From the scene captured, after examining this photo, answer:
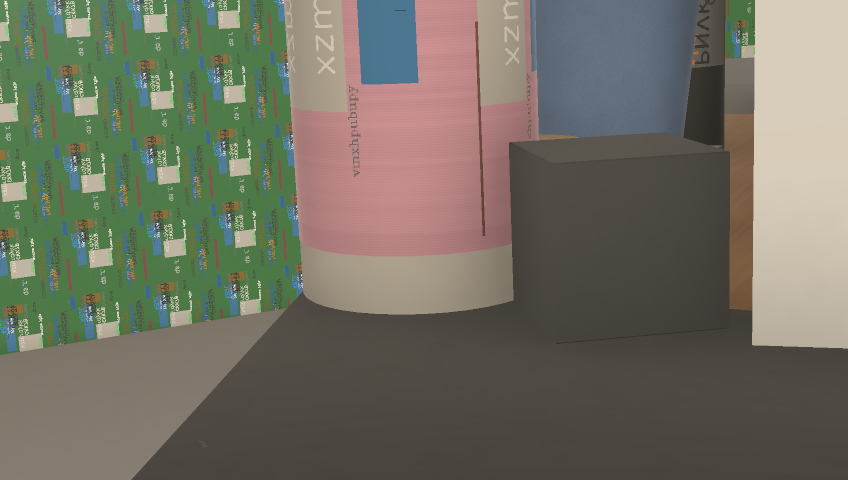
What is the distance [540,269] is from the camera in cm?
28.9

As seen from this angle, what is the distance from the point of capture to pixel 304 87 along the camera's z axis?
315 millimetres

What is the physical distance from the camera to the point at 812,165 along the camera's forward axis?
263 mm

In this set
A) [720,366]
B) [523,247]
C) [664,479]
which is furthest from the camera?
[523,247]

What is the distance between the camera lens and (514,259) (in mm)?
316

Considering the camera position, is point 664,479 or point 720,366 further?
point 720,366

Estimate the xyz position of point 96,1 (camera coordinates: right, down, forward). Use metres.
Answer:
(-0.970, -0.706, 3.661)

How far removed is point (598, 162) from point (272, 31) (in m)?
3.74

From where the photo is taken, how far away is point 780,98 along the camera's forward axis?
26.1 centimetres

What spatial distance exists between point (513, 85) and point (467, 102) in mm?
15

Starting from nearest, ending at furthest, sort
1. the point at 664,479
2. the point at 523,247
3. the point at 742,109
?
the point at 664,479 → the point at 523,247 → the point at 742,109

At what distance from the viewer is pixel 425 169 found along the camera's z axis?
304 millimetres

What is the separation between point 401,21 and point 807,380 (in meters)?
0.12

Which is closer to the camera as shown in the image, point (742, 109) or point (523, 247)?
point (523, 247)

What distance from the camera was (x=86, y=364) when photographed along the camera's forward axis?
3559mm

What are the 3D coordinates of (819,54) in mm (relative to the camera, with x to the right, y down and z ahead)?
(82, -39, 258)

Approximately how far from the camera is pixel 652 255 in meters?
0.28

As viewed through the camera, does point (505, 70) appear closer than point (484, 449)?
No

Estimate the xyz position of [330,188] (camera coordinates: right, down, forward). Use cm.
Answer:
(-2.4, -1.3, 31.3)

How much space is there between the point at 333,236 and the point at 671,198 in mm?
88

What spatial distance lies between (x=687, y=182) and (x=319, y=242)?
0.319 ft

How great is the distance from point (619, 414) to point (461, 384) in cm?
3.7

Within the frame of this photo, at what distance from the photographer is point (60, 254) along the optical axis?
3.73 m
